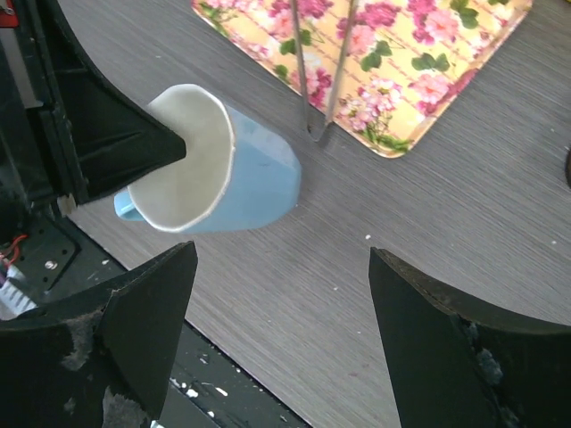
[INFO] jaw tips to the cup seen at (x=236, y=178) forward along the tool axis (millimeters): 49
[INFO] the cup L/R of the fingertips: left
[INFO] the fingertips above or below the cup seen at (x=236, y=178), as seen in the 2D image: below
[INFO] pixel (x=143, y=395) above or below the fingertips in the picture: below
